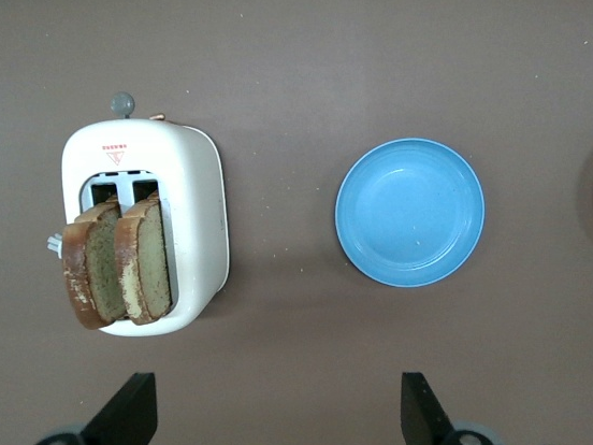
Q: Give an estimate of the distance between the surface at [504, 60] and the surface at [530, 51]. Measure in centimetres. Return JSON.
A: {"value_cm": 3.6}
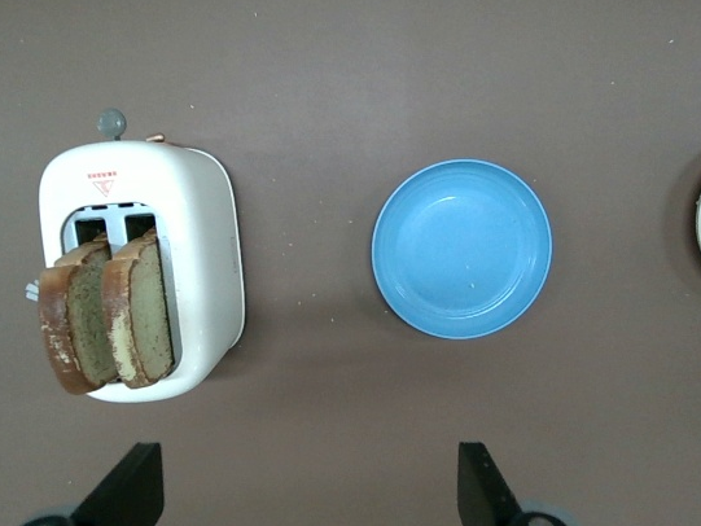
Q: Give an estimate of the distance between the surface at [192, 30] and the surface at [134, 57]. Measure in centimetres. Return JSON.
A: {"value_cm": 7.0}
